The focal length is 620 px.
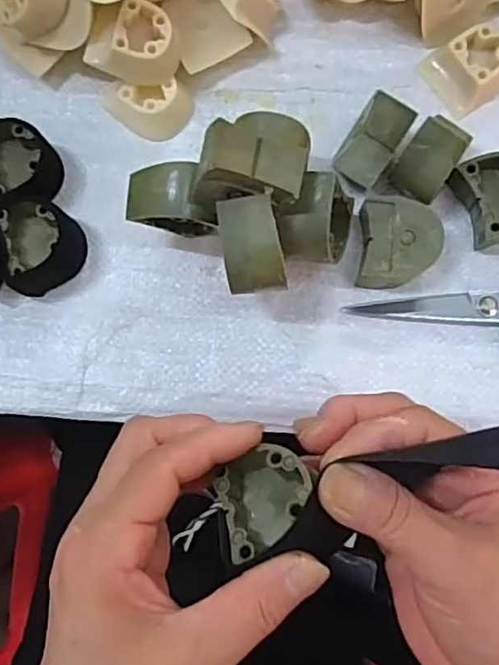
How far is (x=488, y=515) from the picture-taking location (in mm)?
232

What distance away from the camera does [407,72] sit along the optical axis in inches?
14.69

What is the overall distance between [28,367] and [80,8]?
19.5 centimetres

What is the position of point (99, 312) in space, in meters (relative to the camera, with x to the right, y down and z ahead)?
(-0.087, -0.011, 0.349)

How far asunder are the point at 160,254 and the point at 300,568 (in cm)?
20.3

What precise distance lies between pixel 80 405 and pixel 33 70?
199 millimetres

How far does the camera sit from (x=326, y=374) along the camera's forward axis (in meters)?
0.342

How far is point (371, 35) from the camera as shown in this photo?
377mm

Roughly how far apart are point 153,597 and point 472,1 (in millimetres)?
354

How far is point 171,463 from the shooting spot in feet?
0.724

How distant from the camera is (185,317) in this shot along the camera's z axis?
0.350m

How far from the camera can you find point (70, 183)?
0.363m

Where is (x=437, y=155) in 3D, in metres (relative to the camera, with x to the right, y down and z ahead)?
(0.095, -0.090, 0.324)

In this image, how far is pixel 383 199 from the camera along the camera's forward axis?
1.110 feet

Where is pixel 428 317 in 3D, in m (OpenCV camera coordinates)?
(0.098, -0.008, 0.348)

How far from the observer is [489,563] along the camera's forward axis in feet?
0.693

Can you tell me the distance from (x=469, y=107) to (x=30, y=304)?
10.97 inches

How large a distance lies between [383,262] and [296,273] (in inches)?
1.92
